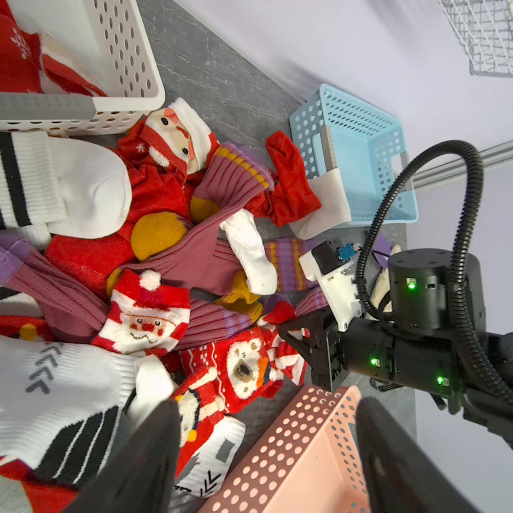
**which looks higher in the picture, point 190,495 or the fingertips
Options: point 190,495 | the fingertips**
the fingertips

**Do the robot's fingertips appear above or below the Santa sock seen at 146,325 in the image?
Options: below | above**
below

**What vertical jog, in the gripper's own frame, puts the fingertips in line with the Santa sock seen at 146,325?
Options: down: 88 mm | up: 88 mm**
down: 88 mm

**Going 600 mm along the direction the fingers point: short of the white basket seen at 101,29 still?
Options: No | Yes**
No

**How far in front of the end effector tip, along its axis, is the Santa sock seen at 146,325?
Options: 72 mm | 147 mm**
147 mm

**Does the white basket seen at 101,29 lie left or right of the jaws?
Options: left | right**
left

